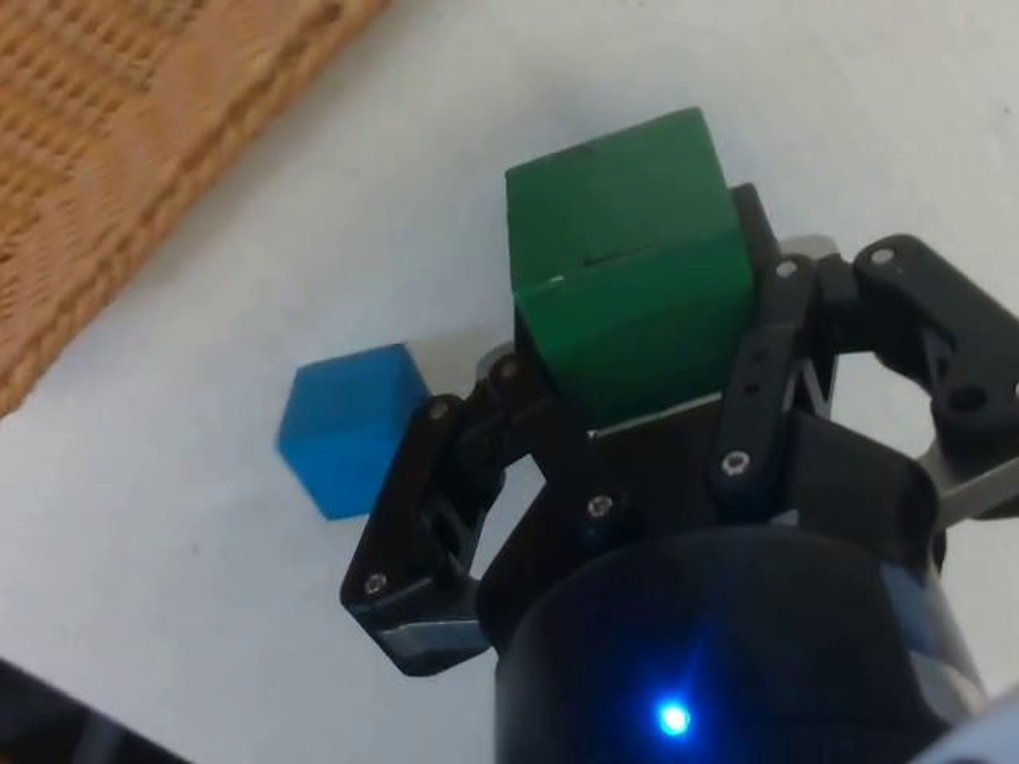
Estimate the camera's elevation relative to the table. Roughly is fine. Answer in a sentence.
It's 0.31 meters up.
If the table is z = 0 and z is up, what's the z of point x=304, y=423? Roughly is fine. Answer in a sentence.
It's 0.04 meters up.
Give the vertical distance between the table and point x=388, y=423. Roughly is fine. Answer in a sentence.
It's 0.05 meters up.
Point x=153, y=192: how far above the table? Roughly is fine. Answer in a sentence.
It's 0.07 meters up.
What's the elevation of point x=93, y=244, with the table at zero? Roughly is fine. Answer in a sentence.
It's 0.06 meters up.
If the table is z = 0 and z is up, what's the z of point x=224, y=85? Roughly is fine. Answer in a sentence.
Its height is 0.06 meters.
